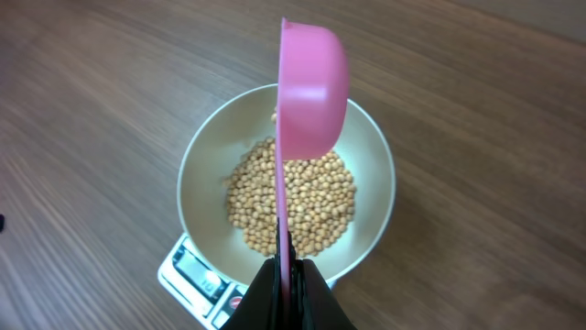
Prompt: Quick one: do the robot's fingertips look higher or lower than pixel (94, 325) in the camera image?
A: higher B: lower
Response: A: higher

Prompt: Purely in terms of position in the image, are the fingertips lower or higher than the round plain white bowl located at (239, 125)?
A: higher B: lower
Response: B: lower

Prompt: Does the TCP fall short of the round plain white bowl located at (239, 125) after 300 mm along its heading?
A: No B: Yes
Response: A: No

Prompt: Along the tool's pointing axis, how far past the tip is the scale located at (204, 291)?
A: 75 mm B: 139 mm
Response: B: 139 mm

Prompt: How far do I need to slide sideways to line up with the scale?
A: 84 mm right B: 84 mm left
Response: B: 84 mm left

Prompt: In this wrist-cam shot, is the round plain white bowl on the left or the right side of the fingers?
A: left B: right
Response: A: left

